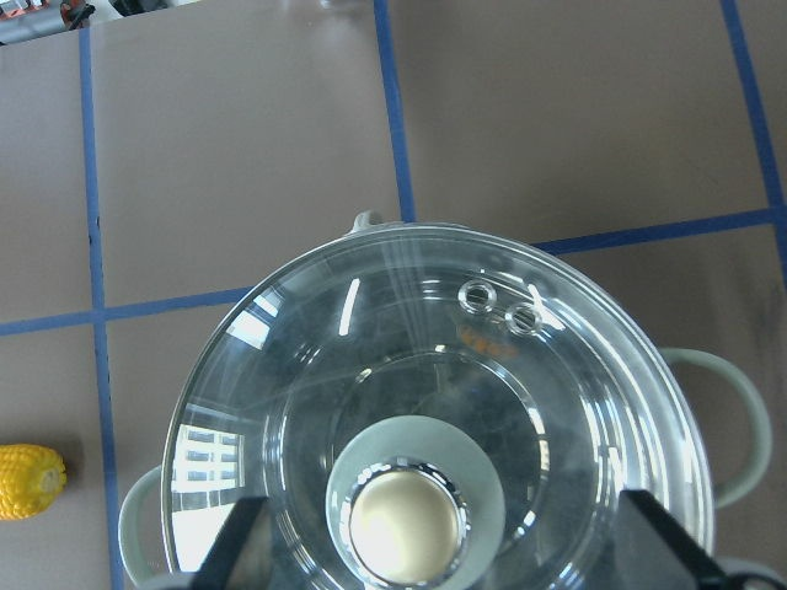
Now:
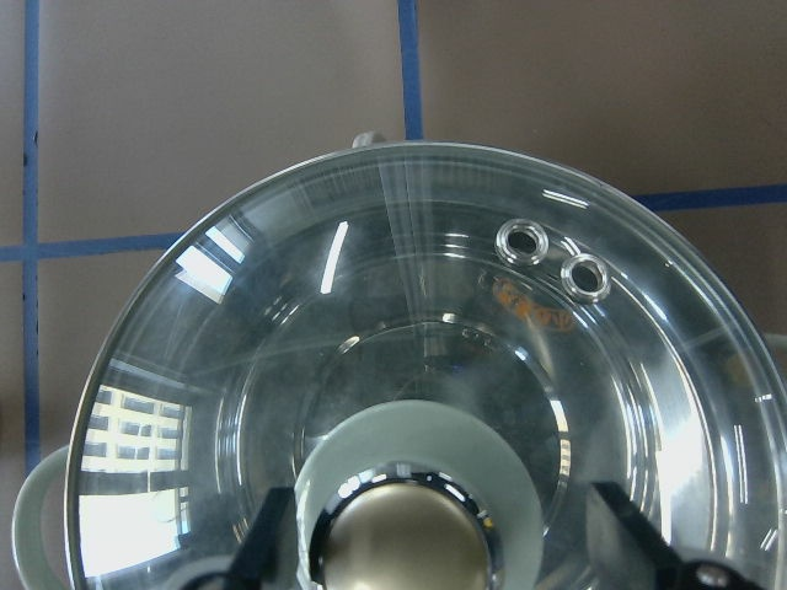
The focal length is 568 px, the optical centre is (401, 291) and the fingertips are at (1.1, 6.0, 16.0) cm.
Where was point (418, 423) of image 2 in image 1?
[411, 430]
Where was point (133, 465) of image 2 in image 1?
[203, 485]
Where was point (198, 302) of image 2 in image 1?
[249, 353]
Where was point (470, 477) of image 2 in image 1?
[449, 466]
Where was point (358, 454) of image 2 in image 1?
[370, 454]
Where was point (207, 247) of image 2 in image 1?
[255, 311]
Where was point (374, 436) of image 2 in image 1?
[380, 441]
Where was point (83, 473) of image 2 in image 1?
[172, 494]
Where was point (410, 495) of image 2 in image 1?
[407, 479]
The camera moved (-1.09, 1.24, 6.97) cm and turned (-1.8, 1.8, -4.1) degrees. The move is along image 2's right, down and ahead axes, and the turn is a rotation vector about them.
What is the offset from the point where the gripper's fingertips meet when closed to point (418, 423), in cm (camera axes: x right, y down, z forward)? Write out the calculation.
Same point in image 1: (411, 430)
Lens distortion: small
Corrected for the turn = (411, 430) rotated by (1.8, -1.8, 4.1) degrees = (384, 411)
Disparity in x = 384 - 418 = -34 px
Pixels from centre = 384 - 401 = -17 px
Depth = (focal length × move right - pixels from centre × move ahead) / disparity = (568 × (-1.09) - (-17) × 6.97) / (-34) = (-619.12 - (-118.49)) / (-34) = -500.63 / (-34) = 14.7 cm
Right of the camera = (x - centre x) × depth / focal length = (418 - 401) × 14.7 / 568 = 0.4 cm
Down from the camera = (y - centre y) × depth / focal length = (423 - 291) × 14.7 / 568 = 3.4 cm
Offset = (right, down, depth) - fingertips = (0.4, 3.4, 14.7) - (1.1, 6.0, 16.0) = (-0.7, -2.6, -1.3) cm
Between the fingers? no
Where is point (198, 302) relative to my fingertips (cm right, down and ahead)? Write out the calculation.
Same point in image 1: (249, 353)
Lens distortion: small
Corrected for the turn = (249, 353) rotated by (1.8, -1.8, 4.1) degrees = (227, 324)
Disparity in x = 227 - 198 = 29 px
Pixels from centre = 227 - 401 = -174 px
Depth = (focal length × move right - pixels from centre × move ahead) / disparity = (568 × (-1.09) - (-174) × 6.97) / 29 = (-619.12 - (-1212.78)) / 29 = 593.66 / 29 = 20.5 cm
Right of the camera = (x - centre x) × depth / focal length = (198 - 401) × 20.5 / 568 = -7.3 cm
Down from the camera = (y - centre y) × depth / focal length = (302 - 291) × 20.5 / 568 = 0.4 cm
Offset = (right, down, depth) - fingertips = (-7.3, 0.4, 20.5) - (1.1, 6.0, 16.0) = (-8.4, -5.6, 4.5) cm
Between the fingers? no
